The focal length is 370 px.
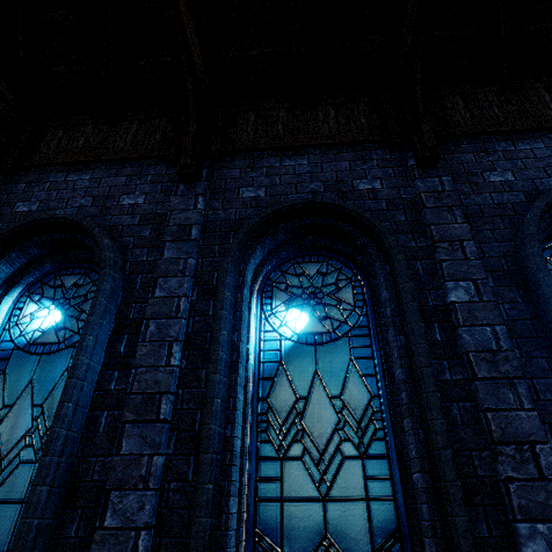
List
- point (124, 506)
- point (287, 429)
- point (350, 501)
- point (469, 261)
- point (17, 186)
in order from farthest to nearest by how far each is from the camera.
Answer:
point (17, 186), point (469, 261), point (287, 429), point (350, 501), point (124, 506)

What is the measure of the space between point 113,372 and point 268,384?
147cm

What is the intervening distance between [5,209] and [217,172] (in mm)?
2832

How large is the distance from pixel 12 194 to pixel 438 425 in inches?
227

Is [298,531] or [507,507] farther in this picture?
[298,531]

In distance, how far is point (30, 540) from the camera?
8.85 feet

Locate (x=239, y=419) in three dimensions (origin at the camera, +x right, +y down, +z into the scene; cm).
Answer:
(-31, 121, 320)

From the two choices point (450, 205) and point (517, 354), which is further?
point (450, 205)

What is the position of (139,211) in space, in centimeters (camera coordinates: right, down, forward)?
(-171, -82, 467)

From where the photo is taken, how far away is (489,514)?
2.67 meters

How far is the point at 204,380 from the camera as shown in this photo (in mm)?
3408

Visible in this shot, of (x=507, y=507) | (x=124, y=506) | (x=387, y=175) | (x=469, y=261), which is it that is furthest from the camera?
(x=387, y=175)

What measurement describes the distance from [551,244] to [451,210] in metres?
1.31

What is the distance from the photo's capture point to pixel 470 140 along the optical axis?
4.77 metres

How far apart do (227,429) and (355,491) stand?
120 cm

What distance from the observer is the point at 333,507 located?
312 cm

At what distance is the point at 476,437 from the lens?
2.93 m

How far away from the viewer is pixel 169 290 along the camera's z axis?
12.8ft

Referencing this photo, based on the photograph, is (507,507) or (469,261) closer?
(507,507)

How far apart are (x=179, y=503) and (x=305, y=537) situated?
105 centimetres

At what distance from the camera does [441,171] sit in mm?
4437

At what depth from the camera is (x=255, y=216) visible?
4.43 meters

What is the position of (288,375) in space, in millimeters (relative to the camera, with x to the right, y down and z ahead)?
(126, 987, 3756)
